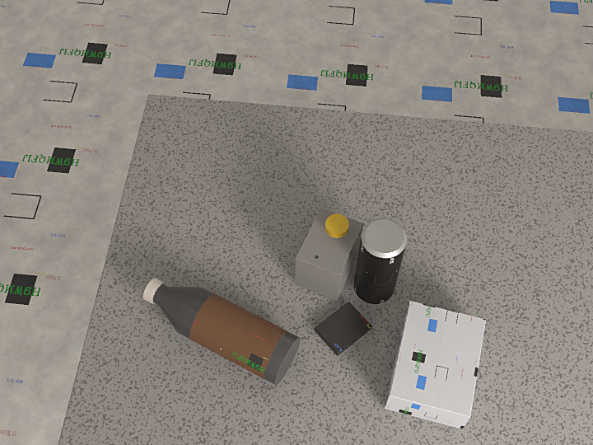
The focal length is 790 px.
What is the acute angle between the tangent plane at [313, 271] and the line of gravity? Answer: 0 degrees
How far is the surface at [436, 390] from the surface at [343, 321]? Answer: 14.8 cm
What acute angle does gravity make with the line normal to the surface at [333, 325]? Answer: 0 degrees
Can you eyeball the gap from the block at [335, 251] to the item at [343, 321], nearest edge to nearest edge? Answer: 1.3 cm
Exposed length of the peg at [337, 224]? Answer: 0.9 cm
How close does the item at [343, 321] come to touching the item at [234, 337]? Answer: 3.3 cm
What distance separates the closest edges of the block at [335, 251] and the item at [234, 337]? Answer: 7.5 cm
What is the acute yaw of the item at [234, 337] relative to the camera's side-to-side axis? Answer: 29 degrees
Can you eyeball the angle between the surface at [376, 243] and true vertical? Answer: 90 degrees
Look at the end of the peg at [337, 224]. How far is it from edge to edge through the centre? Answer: 2.9 cm
